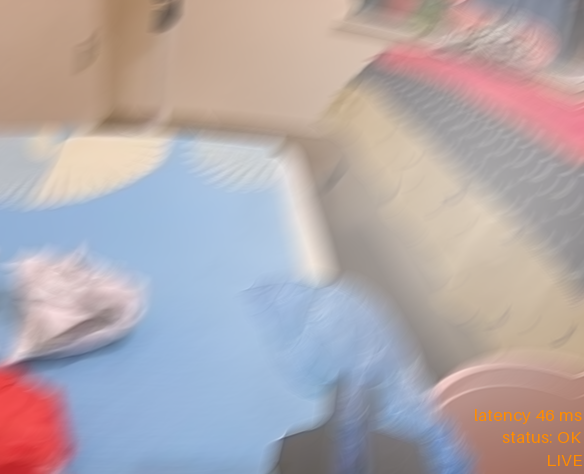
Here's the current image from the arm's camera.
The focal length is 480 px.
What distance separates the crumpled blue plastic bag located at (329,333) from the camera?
Relative to the camera, the crumpled blue plastic bag located at (329,333) sits at a depth of 0.136 m.
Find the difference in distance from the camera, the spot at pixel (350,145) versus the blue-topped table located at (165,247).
The difference in camera distance, the spot at pixel (350,145) minus the blue-topped table located at (165,247), is 0.750 m.
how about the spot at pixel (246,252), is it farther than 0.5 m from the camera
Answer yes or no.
no
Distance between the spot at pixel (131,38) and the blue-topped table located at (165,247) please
The spot at pixel (131,38) and the blue-topped table located at (165,247) sit about 1.280 m from each other.
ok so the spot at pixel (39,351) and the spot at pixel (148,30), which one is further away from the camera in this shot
Given the spot at pixel (39,351) and the spot at pixel (148,30), the farther one from the lens is the spot at pixel (148,30).
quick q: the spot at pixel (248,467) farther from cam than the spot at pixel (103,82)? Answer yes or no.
no
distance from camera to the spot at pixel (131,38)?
Along the camera's viewing axis, the spot at pixel (131,38) is 1.390 m out.
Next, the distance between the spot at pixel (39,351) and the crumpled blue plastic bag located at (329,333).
As the crow flies, the spot at pixel (39,351) to the crumpled blue plastic bag located at (329,333) is 0.195 m.
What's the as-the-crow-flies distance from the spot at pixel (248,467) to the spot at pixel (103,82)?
Taking depth into account, the spot at pixel (248,467) and the spot at pixel (103,82) are 1.472 m apart.
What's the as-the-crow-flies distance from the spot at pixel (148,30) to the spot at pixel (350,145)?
A straight line from the spot at pixel (148,30) to the spot at pixel (350,145) would be 0.796 m long.
